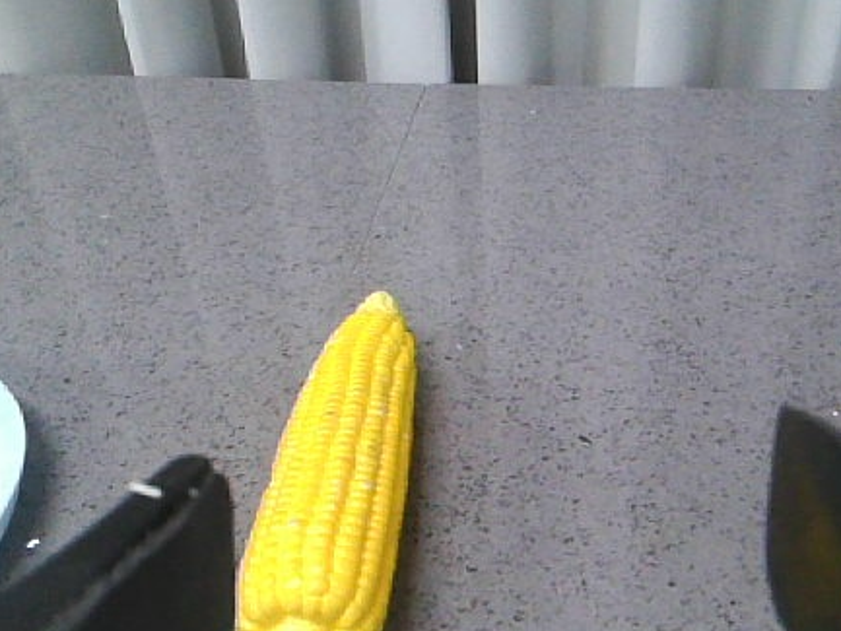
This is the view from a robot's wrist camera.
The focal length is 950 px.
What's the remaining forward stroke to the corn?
approximately 0.144 metres
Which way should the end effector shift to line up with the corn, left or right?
left
